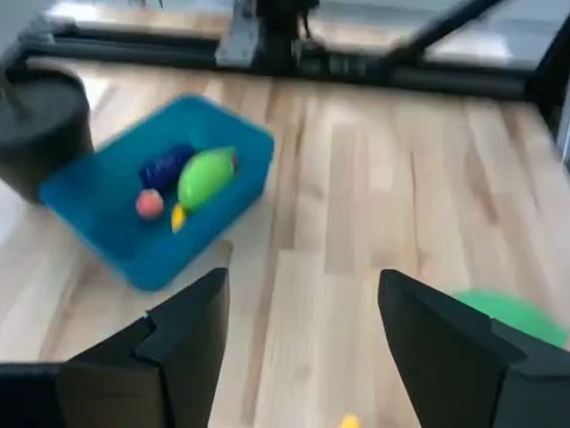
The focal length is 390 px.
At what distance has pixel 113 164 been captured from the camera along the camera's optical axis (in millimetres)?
417

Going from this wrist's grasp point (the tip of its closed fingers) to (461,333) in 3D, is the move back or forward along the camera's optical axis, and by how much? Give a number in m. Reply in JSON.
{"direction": "back", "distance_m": 0.041}

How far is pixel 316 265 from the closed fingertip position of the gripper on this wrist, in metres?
0.307

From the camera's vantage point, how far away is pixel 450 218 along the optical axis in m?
0.469

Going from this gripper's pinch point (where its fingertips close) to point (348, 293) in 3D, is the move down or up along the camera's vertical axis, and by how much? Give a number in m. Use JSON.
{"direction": "down", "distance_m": 0.061}

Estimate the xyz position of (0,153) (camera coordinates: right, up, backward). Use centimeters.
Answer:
(-26.6, 5.6, -34.6)

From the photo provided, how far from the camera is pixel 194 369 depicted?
7.3cm

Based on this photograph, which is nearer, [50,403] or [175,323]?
[50,403]

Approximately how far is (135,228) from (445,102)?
20.32 inches

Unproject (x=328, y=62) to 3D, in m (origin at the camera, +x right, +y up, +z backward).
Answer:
(0.072, 0.253, -0.646)

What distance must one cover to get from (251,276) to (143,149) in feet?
0.641

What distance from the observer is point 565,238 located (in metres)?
0.462

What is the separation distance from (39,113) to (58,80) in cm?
5.7

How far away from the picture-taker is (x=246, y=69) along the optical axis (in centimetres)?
63.6

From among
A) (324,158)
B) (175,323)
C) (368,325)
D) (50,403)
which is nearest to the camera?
(50,403)

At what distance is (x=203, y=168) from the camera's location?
1.285 feet

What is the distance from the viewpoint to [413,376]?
86 millimetres

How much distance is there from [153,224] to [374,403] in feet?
0.950

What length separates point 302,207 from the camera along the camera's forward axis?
0.464 metres

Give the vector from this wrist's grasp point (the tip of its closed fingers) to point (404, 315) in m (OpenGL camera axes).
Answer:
(0.022, -0.003, 0.020)

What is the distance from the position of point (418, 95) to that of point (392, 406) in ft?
1.612

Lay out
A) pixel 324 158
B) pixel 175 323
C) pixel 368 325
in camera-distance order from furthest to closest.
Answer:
pixel 324 158, pixel 368 325, pixel 175 323

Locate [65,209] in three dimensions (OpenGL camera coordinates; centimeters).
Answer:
(-22.1, 0.4, -37.6)

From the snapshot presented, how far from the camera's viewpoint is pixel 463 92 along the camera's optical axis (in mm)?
640

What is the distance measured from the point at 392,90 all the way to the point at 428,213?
10.62 inches

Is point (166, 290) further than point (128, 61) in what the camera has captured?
No

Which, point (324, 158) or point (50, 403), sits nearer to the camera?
point (50, 403)
